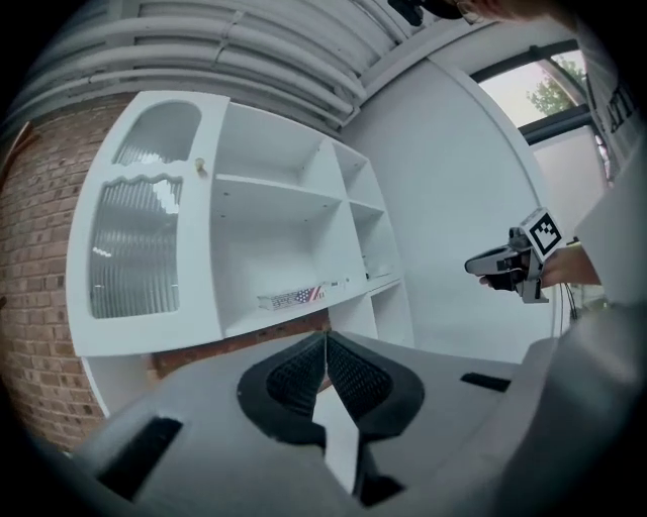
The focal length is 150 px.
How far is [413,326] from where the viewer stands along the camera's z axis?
89.0 cm

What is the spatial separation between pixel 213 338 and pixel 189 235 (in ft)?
0.571

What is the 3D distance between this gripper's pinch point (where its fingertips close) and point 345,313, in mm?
477

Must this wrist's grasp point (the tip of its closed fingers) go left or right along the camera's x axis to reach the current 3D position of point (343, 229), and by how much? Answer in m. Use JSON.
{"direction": "right", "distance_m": 0.057}

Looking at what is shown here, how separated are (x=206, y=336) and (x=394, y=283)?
2.087 ft

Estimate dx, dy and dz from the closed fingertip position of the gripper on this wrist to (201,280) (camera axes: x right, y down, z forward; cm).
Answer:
(-20.5, -1.6, 9.6)

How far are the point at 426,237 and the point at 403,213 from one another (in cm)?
21.8

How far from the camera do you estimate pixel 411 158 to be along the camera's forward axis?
2.714 feet

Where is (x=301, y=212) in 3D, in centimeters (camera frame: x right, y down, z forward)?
(-8.0, -16.0, 53.3)

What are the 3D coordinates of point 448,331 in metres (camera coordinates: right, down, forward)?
(0.749, 0.452, 0.714)

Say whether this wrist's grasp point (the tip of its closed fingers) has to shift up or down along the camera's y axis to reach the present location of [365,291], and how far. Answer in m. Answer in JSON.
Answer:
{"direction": "down", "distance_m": 0.055}

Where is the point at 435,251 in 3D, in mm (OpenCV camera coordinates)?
(660, -30, 789)

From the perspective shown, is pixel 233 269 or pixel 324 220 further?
pixel 324 220

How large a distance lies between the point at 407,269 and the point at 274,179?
935mm

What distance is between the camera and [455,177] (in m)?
0.652

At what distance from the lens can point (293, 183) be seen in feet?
2.240

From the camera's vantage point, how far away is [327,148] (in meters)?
0.541

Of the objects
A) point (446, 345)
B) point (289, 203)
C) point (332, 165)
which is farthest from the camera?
point (446, 345)

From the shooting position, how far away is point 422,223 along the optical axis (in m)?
0.839

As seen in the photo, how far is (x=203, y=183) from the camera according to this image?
230 millimetres

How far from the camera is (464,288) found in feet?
2.173

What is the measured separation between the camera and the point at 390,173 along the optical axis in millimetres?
960

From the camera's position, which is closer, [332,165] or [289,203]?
[289,203]

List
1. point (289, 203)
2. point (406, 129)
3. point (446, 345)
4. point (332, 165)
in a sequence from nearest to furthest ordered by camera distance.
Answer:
point (289, 203) → point (332, 165) → point (446, 345) → point (406, 129)

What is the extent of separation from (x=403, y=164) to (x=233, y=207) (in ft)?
3.492

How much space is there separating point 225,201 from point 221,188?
60mm

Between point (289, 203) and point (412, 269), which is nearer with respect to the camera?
point (289, 203)
